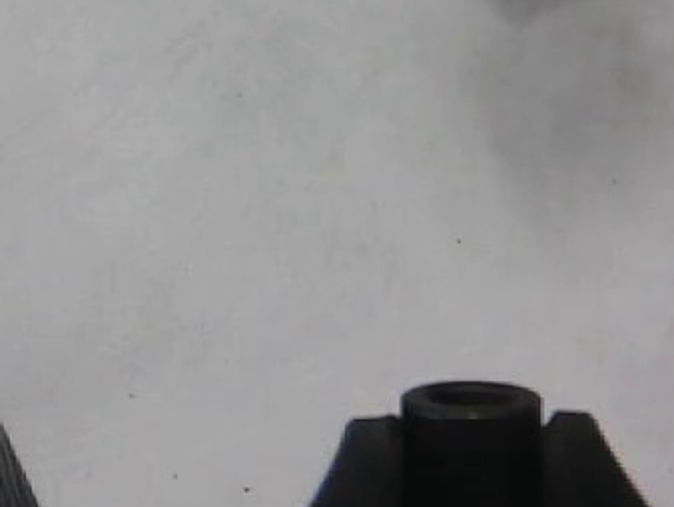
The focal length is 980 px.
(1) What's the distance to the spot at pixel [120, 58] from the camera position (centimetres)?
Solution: Roughly 35.1 cm.
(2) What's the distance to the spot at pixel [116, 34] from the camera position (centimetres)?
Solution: Roughly 35.2 cm.
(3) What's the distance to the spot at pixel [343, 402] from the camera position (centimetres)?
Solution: Roughly 32.3 cm.
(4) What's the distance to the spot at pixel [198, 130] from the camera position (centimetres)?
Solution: Roughly 34.3 cm.
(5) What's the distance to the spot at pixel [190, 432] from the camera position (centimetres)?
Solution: Roughly 33.1 cm.
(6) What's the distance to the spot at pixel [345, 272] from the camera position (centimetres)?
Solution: Roughly 32.8 cm.
